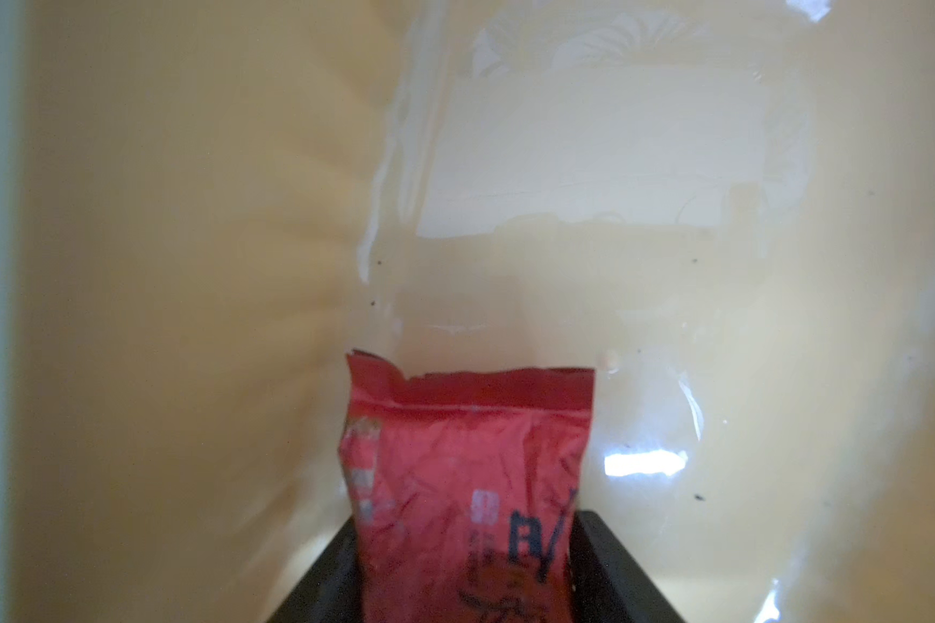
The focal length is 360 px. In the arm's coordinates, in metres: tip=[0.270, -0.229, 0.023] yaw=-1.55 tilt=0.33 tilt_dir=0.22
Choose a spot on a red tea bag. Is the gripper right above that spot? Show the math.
Red tea bag: at (467, 447)
Where the gripper would land: (471, 526)
Error right in the image: about 0.002 m
Error up in the image: about 0.032 m
Image right, in the arm's axes = (cos(yaw), sin(yaw)) = (cos(-1.55), sin(-1.55)) = (0.021, -1.000)
Image up, in the arm's axes = (-sin(yaw), cos(yaw)) = (1.000, 0.021)
Move = error right * image right + error up * image up = 0.002 * (0.021, -1.000) + 0.032 * (1.000, 0.021) = (0.032, -0.001) m
Goal = tip + move = (0.270, -0.229) + (0.032, -0.001) = (0.302, -0.230) m
Distance to move = sqrt(0.032^2 + (-0.001)^2) = 0.032 m
Lined up (within 0.02 m)? 0.032 >= 0.02, so no
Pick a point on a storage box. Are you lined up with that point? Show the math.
Storage box: at (179, 252)
Where the gripper would land: (471, 526)
Error right in the image: about -0.039 m
Error up in the image: about 0.066 m
Image right, in the arm's axes = (cos(yaw), sin(yaw)) = (cos(-1.55), sin(-1.55)) = (0.021, -1.000)
Image up, in the arm's axes = (-sin(yaw), cos(yaw)) = (1.000, 0.021)
Move = error right * image right + error up * image up = -0.039 * (0.021, -1.000) + 0.066 * (1.000, 0.021) = (0.065, 0.040) m
Goal = tip + move = (0.270, -0.229) + (0.065, 0.040) = (0.335, -0.189) m
Distance to move = sqrt(0.065^2 + 0.040^2) = 0.076 m
Lined up (within 0.02 m)? 0.076 >= 0.02, so no
